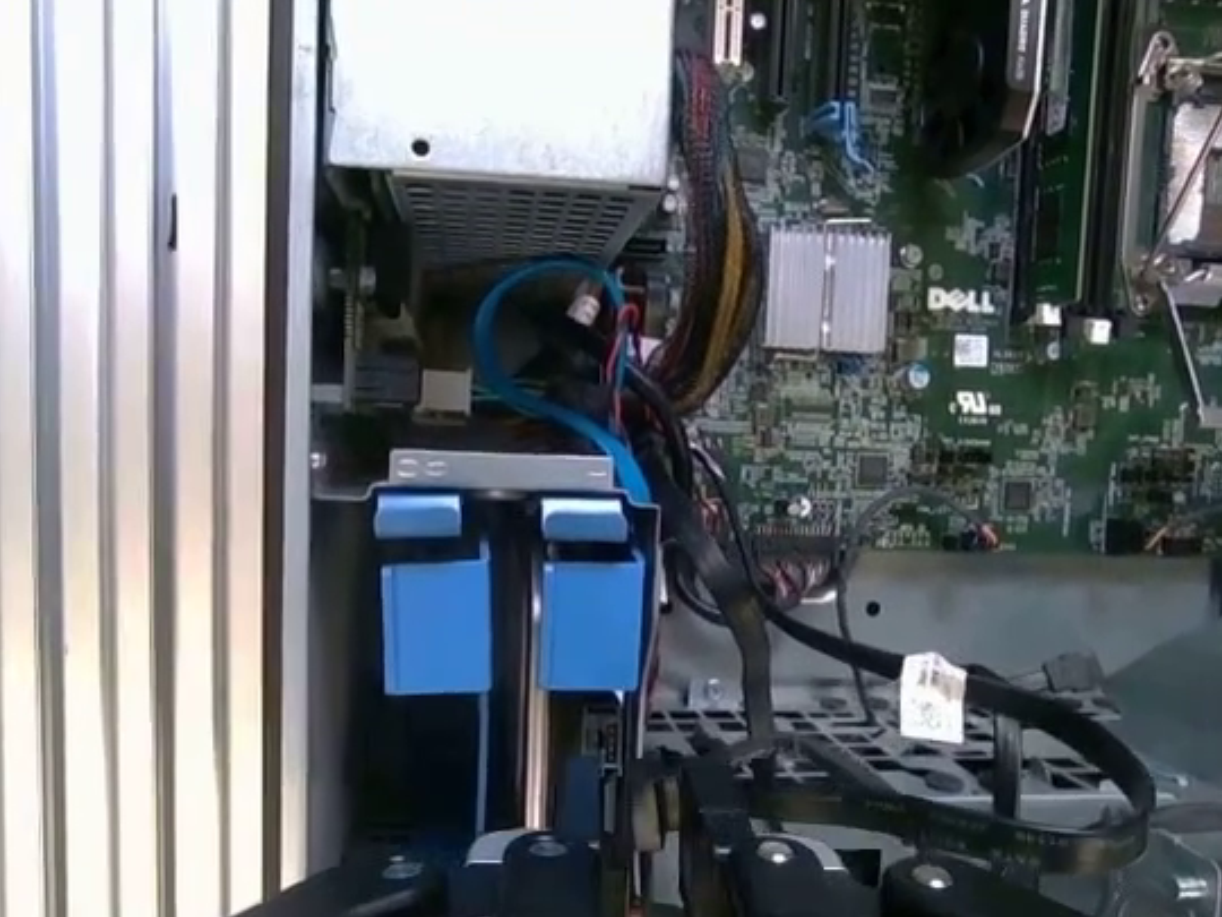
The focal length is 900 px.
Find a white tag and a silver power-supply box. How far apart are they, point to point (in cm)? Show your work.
White tag: at (933, 696), depth ≈ 19.1 cm
Silver power-supply box: at (501, 75), depth ≈ 16.1 cm
Gap in the image plane ≈ 14.9 cm
Depth gap = 19.1 - 16.1 = 3.0 cm
Distance = √(gap in the image plane² + depth gap²) = √(14.9² + 3.0²) = 15.2 cm
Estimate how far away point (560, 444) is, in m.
0.234
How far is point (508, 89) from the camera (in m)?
0.161
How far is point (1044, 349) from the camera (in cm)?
32.7
